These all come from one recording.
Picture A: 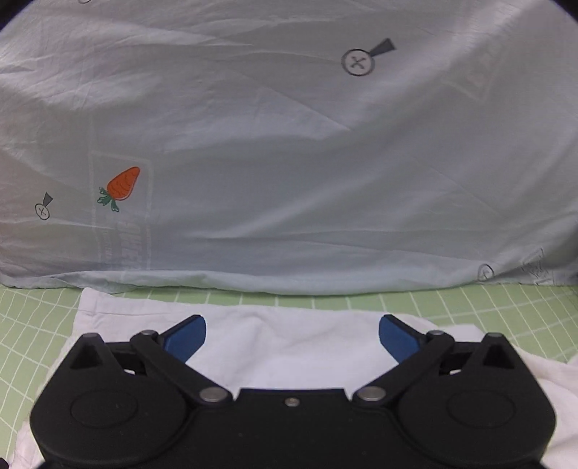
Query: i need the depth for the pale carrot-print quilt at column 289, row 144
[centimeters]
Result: 22.8
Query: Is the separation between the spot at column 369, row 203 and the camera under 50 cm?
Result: yes
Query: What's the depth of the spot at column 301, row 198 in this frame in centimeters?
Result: 26.2
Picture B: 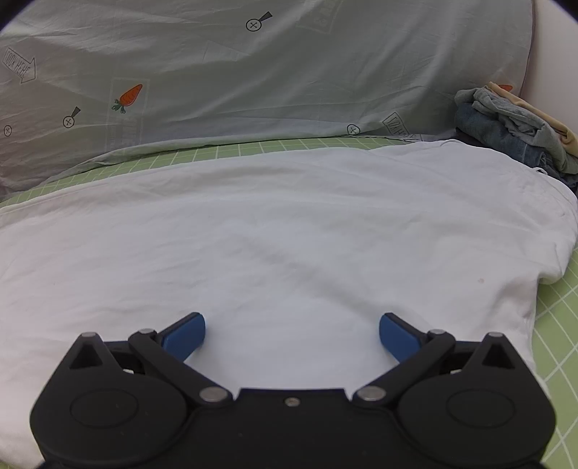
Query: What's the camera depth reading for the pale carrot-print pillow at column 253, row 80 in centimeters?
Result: 42.6
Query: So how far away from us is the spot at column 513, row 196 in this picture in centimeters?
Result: 23.3
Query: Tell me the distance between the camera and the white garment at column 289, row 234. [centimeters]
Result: 19.9
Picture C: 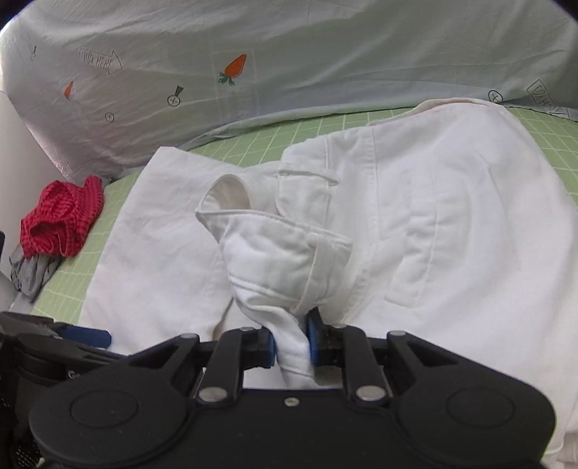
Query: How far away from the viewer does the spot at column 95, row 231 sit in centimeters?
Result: 42.3
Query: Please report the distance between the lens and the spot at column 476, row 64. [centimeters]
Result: 27.8
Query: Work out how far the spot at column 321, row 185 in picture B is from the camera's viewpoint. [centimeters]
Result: 25.9
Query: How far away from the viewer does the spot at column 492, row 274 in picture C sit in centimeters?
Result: 13.5
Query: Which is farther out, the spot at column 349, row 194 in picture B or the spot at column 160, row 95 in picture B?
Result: spot at column 160, row 95 in picture B
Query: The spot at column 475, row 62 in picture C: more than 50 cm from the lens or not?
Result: no
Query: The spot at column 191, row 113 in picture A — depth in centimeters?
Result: 20.3
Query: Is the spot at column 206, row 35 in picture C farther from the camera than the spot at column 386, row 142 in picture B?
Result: no
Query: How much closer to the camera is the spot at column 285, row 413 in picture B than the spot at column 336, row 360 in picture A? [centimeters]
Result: 17.6
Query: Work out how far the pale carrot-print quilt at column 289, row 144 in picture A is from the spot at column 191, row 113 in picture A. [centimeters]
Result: 9.3
